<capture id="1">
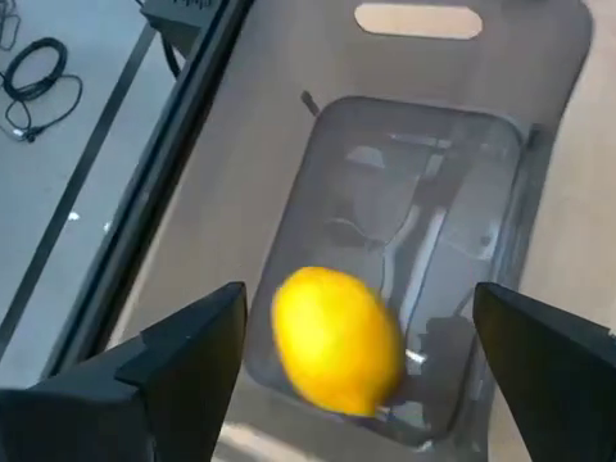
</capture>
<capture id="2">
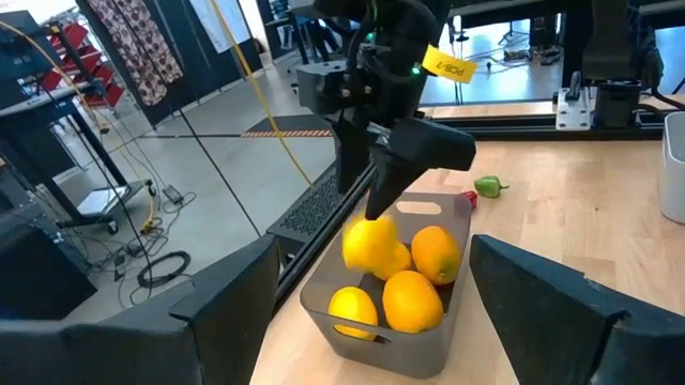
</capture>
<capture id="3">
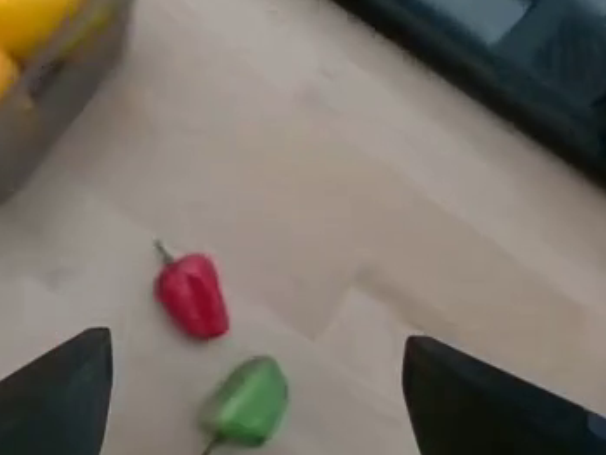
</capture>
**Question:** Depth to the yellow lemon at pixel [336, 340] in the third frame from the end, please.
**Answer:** 151 mm

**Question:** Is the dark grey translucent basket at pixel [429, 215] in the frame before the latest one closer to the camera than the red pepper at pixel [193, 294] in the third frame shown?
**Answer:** no

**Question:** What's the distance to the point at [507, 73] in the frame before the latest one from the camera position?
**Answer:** 3330 mm

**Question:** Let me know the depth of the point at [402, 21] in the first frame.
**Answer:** 179 mm

